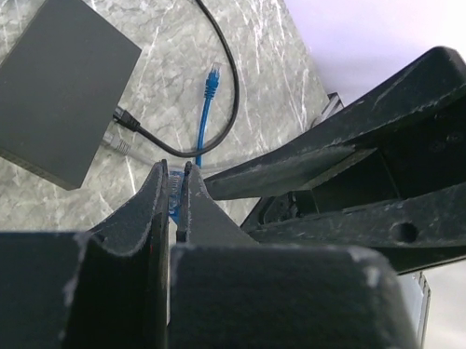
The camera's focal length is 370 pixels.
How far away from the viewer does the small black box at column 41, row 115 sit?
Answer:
approximately 0.291 meters
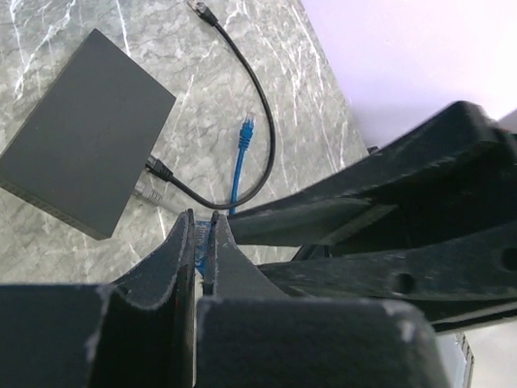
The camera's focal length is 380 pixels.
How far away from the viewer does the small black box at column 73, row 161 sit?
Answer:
approximately 0.297 meters
